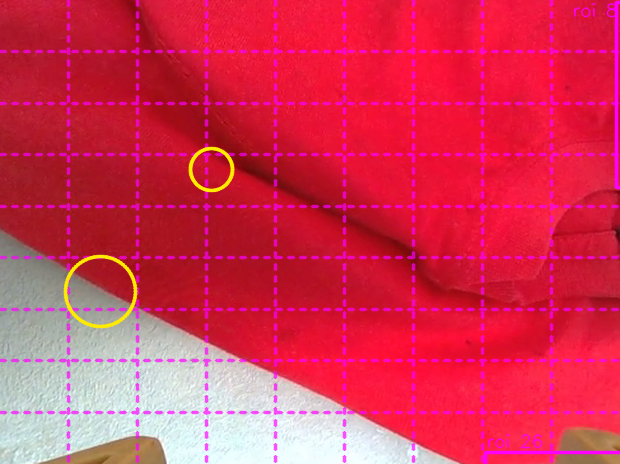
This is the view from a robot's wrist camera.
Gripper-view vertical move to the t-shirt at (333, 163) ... up
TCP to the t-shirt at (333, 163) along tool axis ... 75 mm
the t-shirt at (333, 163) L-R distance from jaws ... 7 mm left
